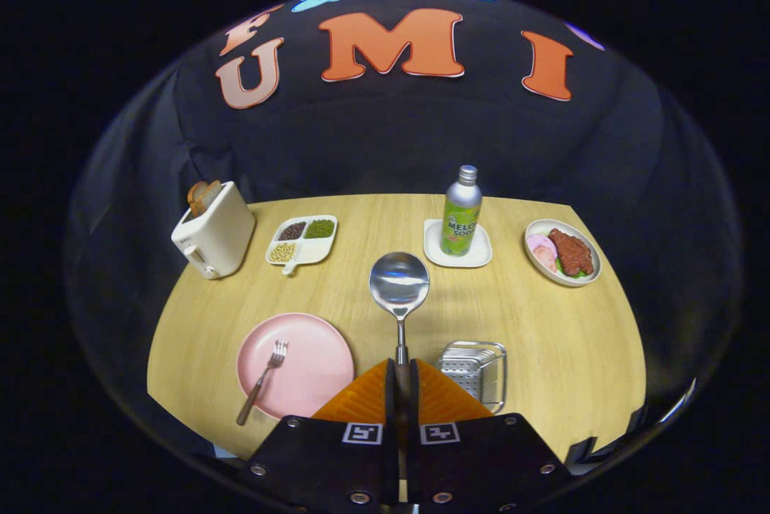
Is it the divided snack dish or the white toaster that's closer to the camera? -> the white toaster
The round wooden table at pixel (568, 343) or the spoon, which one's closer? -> the spoon
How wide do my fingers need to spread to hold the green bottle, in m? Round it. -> 0.06 metres
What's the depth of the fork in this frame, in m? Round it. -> 0.24 metres
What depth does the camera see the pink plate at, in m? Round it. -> 0.31 metres
